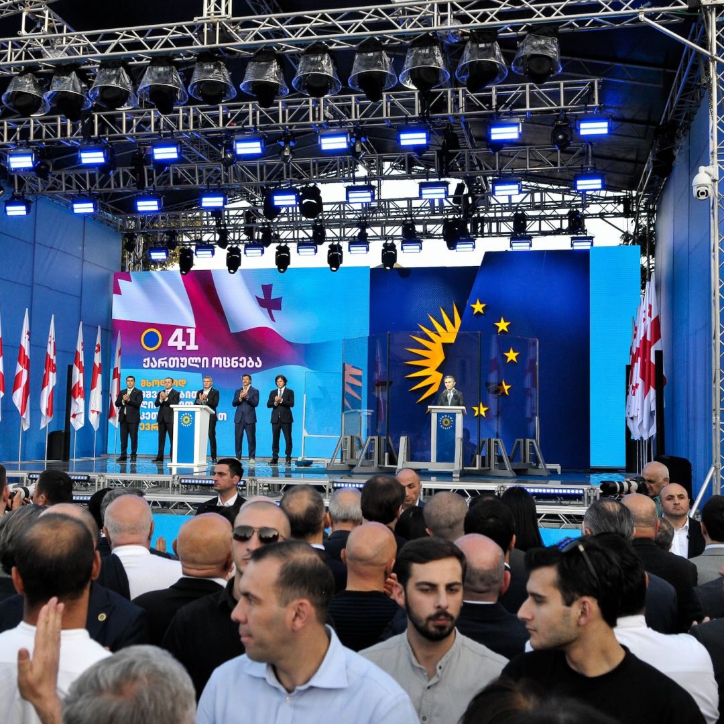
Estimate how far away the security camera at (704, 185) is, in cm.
830.5
